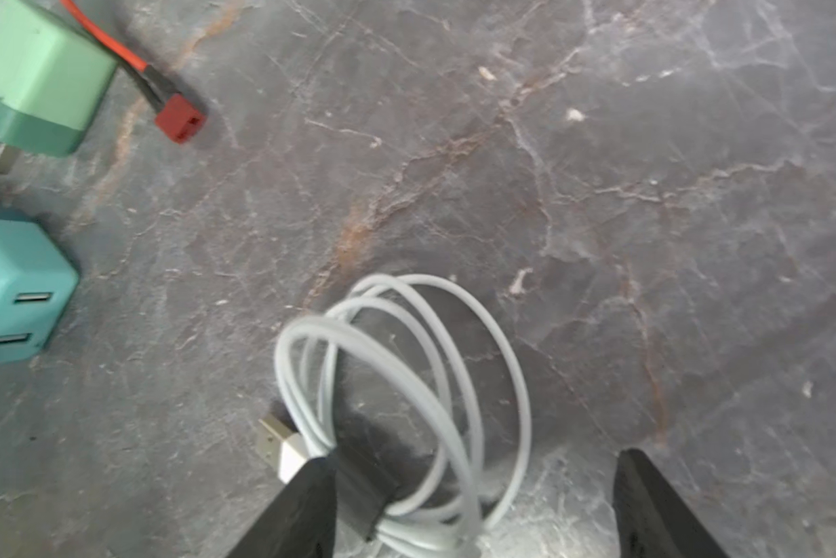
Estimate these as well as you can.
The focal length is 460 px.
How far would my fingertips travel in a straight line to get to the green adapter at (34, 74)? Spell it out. eight inches
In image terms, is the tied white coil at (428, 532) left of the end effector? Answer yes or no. yes
